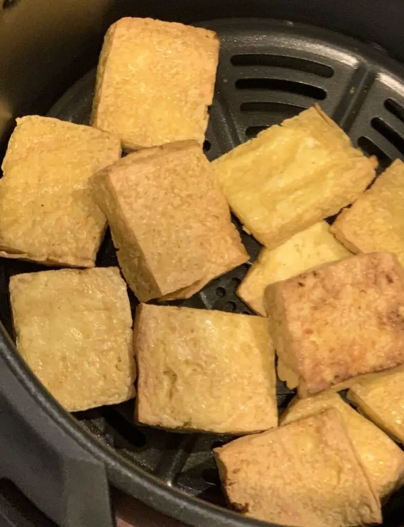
Question: Would the ventilation slit seen at (284, 64) be more than 0.53 m from the camera in this shot? Answer yes or no.
Answer: No

Question: How far off is the pale yellow tofu piece seen at (293, 177) from whoever took this picture? (Unit: meters) Number only.
Answer: 0.304

Question: Give an estimate of the distance between the point at (190, 98) and the tofu seen at (167, 220). (Unit: meters) Number only.
Answer: 0.052

Question: How much distance lies between the pale yellow tofu piece seen at (293, 177) and the ventilation slit seen at (284, 64), point to point? (Unit: meters) Number only.
Answer: 0.059

Question: Determine whether the tofu seen at (167, 220) is located at a distance greater than 0.12 m from the camera. Answer yes or no.
Answer: Yes

Question: The point at (190, 98) is how far from the camera? (Unit: meters) Number only.
Answer: 0.311

Question: Quick sanity check: the point at (236, 18) more than 0.4 m out from the camera? Answer yes or no.
Answer: No

Question: What's the camera depth reading for the point at (102, 421)? (Unit: meters) Number only.
Answer: 0.294

